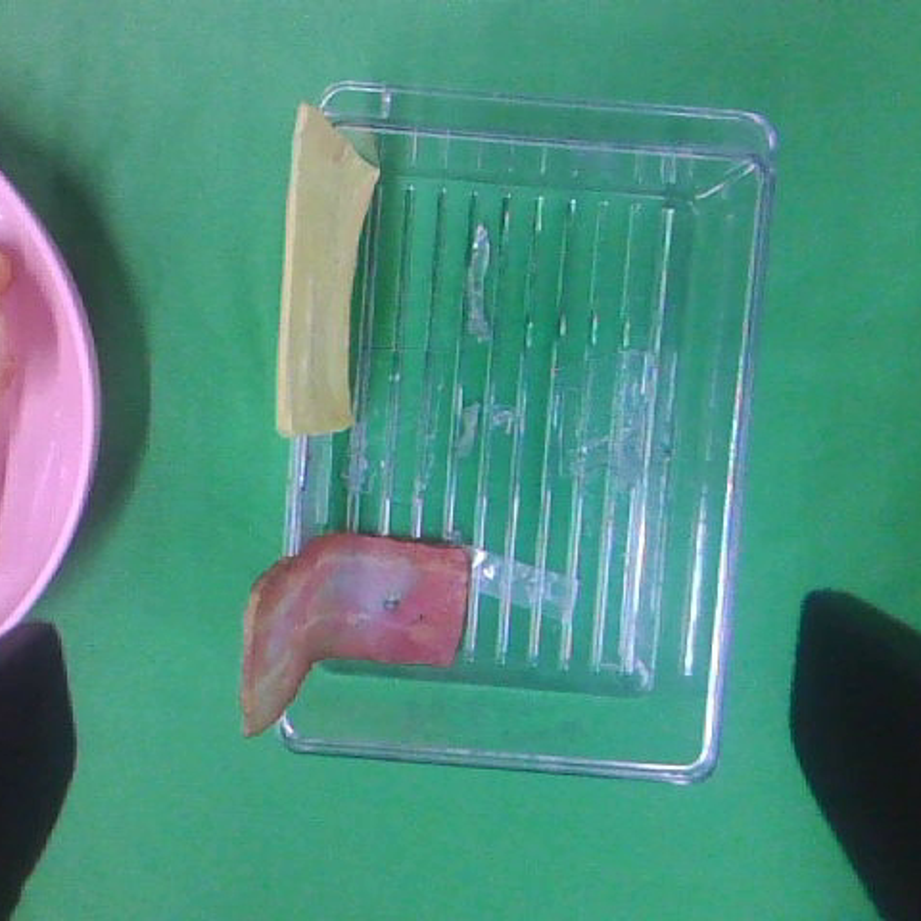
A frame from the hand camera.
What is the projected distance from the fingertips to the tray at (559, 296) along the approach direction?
around 21.9 centimetres
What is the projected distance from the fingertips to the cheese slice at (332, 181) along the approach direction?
around 18.1 centimetres
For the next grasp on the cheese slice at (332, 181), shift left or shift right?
left
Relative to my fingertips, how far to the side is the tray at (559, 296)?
right by 5.3 centimetres
